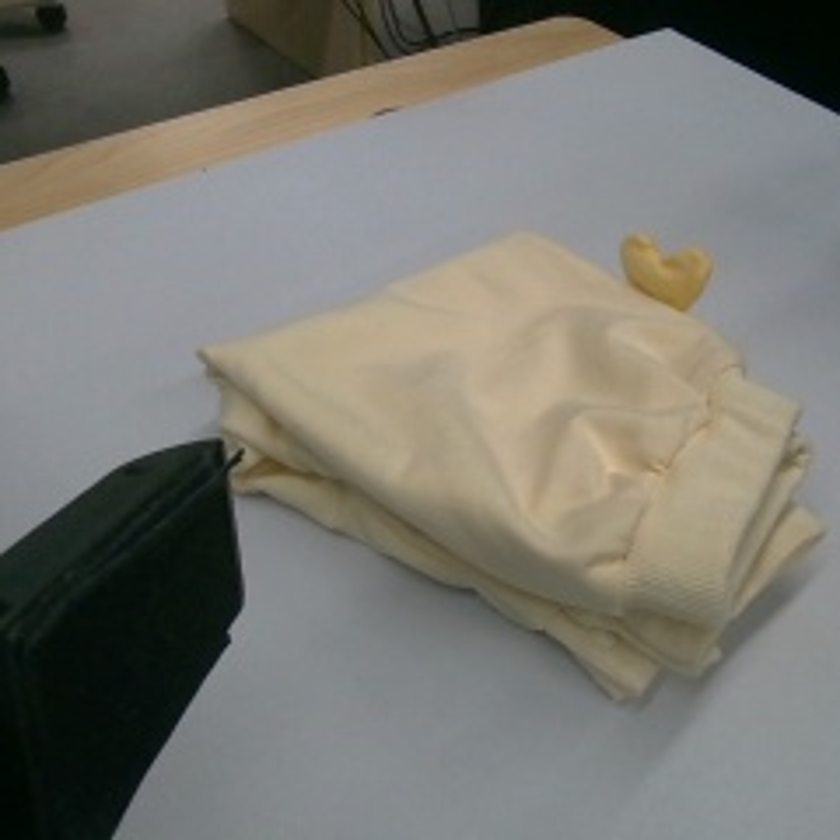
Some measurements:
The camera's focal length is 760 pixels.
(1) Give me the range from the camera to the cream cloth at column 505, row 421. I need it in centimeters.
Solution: Roughly 27.1 centimeters from the viewpoint.
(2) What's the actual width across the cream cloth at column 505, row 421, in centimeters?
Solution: 18.9 centimeters, roughly.
